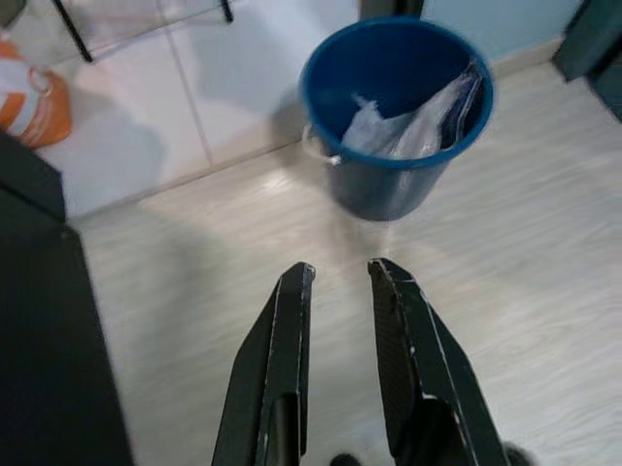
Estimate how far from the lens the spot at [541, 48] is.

~0.915 m

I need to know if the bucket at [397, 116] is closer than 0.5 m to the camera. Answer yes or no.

no

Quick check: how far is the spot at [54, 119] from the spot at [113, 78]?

~0.195 m

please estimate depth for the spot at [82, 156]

~0.946 m

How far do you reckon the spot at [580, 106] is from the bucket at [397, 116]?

~0.450 m

